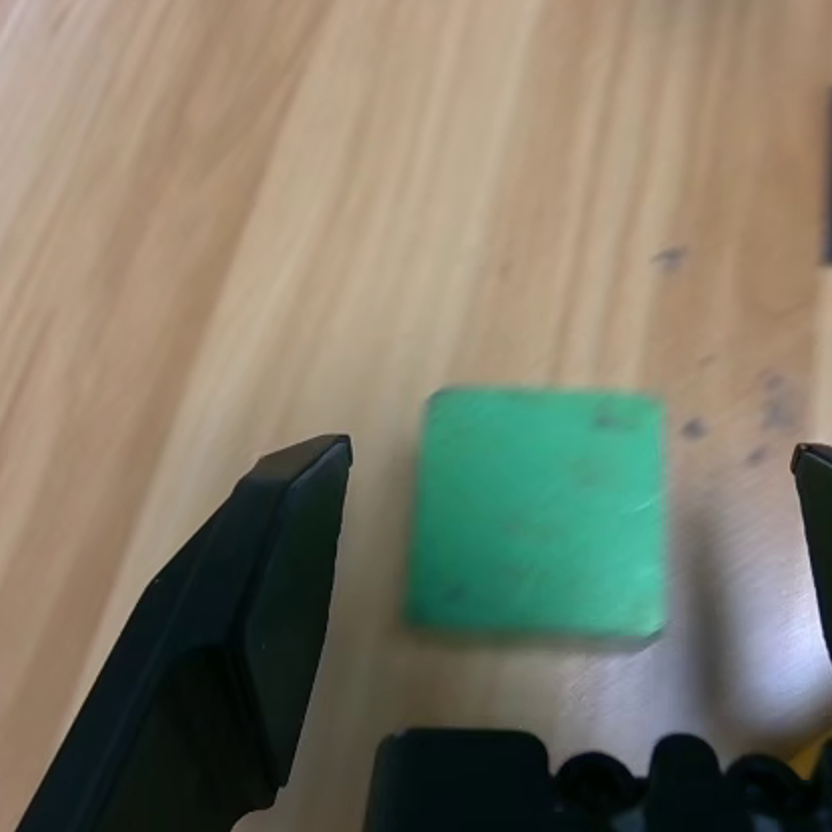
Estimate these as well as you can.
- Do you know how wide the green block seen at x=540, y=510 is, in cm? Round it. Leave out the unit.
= 4
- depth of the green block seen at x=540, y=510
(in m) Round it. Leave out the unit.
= 0.12
